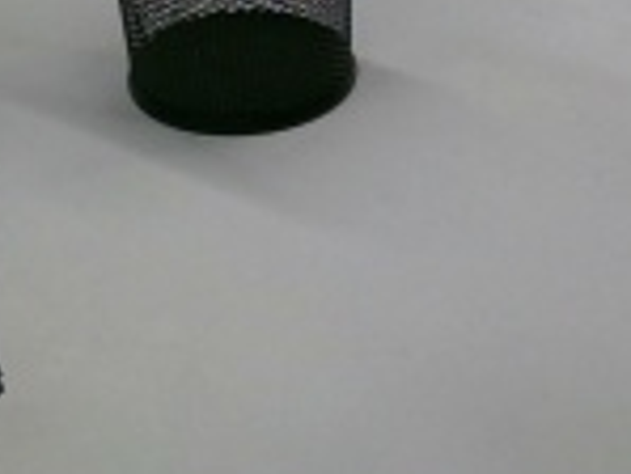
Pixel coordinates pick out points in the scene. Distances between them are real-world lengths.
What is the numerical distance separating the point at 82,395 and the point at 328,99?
139mm

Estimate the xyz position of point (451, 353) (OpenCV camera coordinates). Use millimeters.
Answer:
(33, 28, 229)

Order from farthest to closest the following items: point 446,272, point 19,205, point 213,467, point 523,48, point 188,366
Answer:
point 523,48, point 19,205, point 446,272, point 188,366, point 213,467

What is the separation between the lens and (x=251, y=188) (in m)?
0.284

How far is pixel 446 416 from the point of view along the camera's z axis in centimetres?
21.4

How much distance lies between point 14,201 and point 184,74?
0.219ft

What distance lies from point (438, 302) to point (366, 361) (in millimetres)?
29

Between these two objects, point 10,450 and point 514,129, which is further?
point 514,129

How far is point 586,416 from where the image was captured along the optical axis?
0.700ft

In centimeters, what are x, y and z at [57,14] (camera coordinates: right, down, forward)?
(-10.9, -9.4, 38.1)

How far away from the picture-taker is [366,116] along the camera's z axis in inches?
12.42

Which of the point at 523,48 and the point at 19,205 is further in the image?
the point at 523,48

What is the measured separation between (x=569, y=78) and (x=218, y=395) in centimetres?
18.6

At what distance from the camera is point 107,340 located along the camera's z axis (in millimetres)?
235

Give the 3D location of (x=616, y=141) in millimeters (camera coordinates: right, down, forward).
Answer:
(99, -32, 300)

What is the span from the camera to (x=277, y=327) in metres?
0.238

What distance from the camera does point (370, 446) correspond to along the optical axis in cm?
20.9

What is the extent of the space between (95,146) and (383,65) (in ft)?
0.363

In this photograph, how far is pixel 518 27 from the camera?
0.363m

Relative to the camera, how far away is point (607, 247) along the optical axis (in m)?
0.259

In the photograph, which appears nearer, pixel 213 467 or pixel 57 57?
pixel 213 467

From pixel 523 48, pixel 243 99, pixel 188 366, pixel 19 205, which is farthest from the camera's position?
pixel 523 48

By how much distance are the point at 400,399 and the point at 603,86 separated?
16.5 cm
